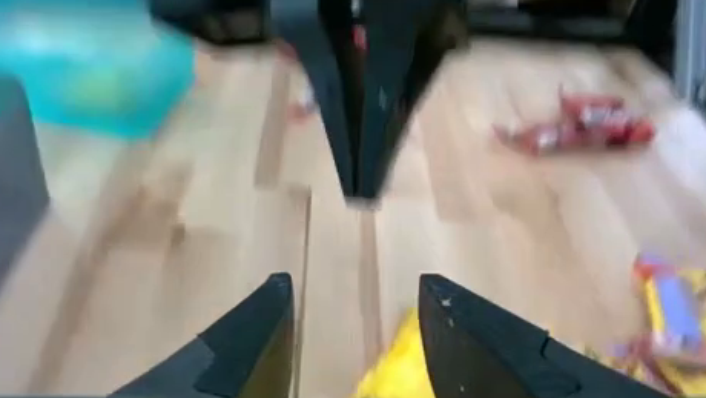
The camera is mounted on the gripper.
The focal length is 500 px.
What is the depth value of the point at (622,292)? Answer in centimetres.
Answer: I'd estimate 31.4 centimetres.
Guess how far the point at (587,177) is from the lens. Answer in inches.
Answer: 15.7 inches or so.
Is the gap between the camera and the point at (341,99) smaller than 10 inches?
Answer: yes
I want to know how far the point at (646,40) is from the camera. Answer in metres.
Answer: Maybe 0.575 metres.
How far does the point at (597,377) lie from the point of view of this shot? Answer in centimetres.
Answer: Somewhere near 6.5 centimetres.
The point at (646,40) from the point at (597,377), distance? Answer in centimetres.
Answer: roughly 61.9 centimetres
